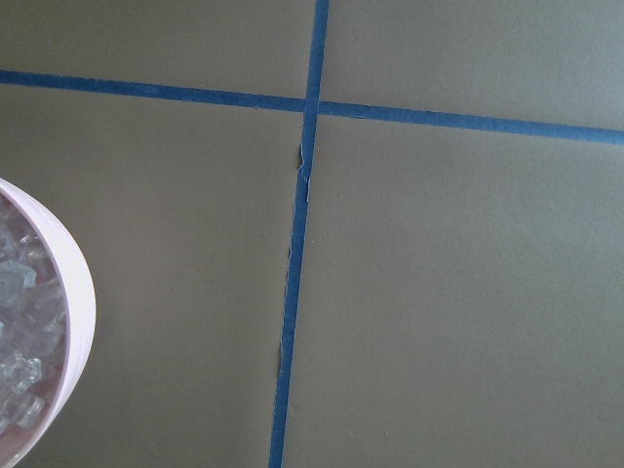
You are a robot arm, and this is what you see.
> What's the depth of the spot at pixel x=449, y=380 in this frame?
About 0.345 m.
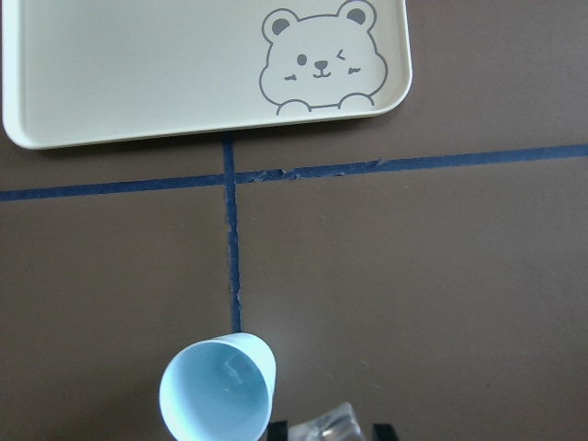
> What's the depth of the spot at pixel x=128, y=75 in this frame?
About 0.398 m.
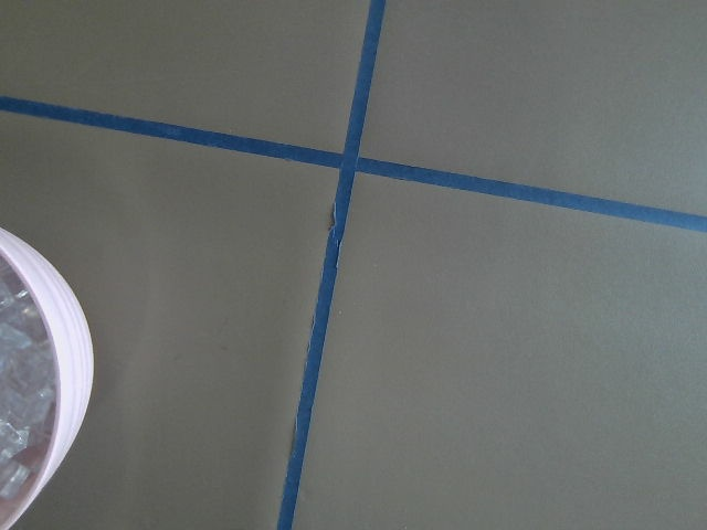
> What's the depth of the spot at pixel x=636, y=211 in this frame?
About 0.343 m.
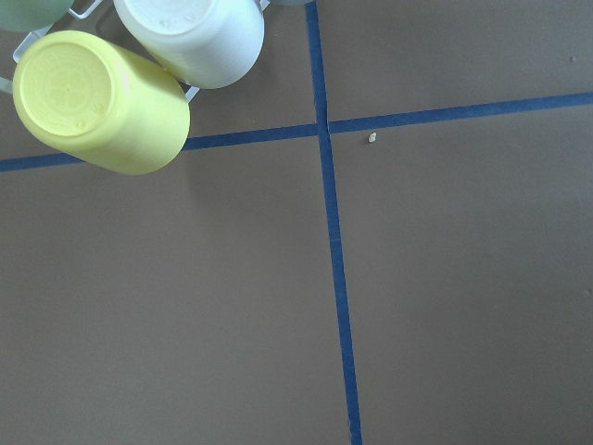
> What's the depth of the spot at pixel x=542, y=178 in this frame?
About 0.352 m.
